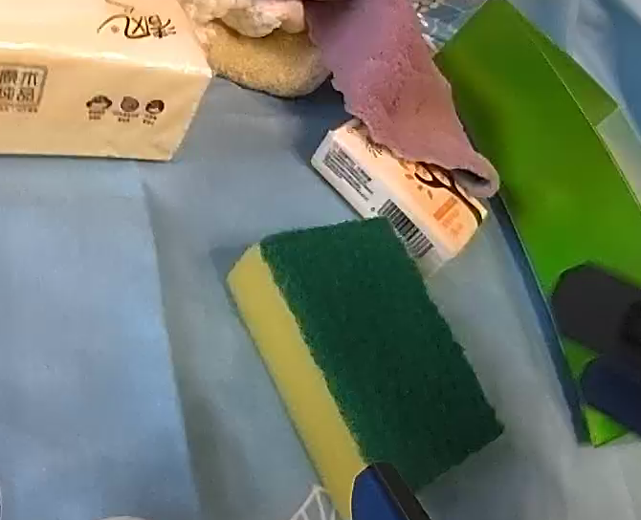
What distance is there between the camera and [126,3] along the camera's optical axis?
0.174 meters

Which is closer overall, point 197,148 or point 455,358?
point 455,358

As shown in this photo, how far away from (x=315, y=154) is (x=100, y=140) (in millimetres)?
96

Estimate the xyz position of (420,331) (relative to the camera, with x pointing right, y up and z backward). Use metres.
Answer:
(0.034, -0.023, -0.194)

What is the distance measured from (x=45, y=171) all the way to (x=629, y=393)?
0.191 meters

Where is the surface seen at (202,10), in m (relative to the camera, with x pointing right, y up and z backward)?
(-0.047, 0.111, -0.240)

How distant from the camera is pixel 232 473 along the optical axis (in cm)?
15.6

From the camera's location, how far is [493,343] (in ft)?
0.836

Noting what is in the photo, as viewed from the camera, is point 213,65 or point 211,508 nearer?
point 211,508

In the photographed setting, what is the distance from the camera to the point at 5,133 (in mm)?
171

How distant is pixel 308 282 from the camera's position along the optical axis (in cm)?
17.8

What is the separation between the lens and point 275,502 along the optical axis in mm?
158

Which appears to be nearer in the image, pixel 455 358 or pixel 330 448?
pixel 330 448

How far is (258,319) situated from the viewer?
182 millimetres

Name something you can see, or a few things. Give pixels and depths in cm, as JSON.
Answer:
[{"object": "sponge", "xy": [365, 350], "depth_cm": 17.5}, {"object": "tissue pack", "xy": [11, 44], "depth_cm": 14.9}]

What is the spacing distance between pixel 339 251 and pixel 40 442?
0.109 m

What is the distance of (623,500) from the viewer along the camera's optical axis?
0.839 ft

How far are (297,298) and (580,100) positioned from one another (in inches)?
15.74
